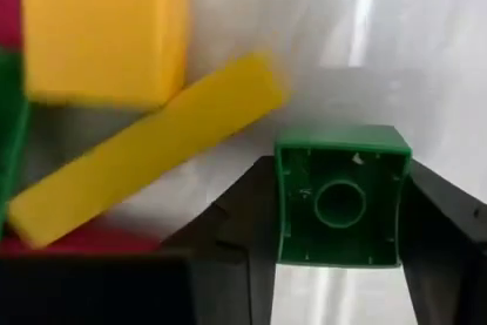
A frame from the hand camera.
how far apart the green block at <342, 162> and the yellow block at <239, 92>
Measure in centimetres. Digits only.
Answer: 3.0
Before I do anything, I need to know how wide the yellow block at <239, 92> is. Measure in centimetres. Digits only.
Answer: 1.4
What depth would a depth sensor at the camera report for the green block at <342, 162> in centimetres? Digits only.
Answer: 9.2
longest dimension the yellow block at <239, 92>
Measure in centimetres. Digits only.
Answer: 7.6
